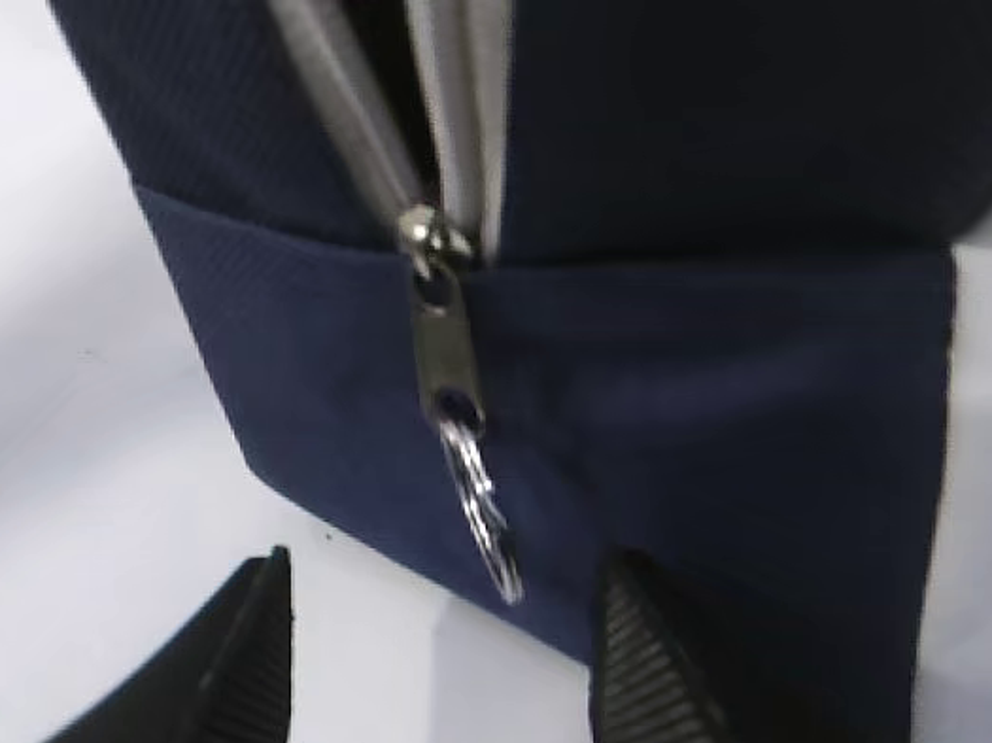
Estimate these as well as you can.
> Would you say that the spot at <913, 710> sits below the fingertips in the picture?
yes
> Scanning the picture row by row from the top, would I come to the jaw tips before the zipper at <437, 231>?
no
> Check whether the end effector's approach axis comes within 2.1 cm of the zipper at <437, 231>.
no
